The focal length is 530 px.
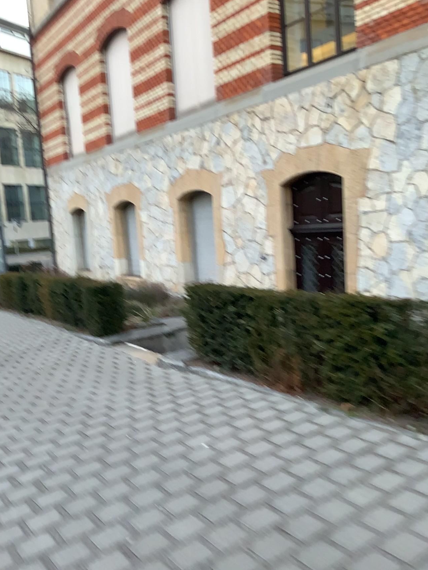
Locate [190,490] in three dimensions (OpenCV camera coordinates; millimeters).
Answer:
(-126, 1116, 2884)

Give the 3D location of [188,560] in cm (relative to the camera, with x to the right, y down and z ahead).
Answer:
(-11, 119, 230)

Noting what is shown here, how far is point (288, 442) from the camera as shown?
335 cm

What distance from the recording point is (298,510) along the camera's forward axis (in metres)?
2.56

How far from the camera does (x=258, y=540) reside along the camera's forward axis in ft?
7.81

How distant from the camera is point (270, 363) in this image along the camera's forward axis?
457cm

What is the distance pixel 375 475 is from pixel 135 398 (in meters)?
2.36

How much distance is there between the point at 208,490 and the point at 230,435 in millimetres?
718

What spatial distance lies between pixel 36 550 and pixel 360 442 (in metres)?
1.90

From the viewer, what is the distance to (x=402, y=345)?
11.7 feet

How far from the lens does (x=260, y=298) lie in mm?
4639

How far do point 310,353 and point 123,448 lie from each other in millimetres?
1602

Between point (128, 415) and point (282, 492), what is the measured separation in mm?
1797

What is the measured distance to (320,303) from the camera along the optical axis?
406 cm

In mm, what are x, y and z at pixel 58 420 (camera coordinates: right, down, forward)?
(-1298, 1135, 4412)

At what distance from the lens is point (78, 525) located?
264 cm

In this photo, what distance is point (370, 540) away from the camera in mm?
2286
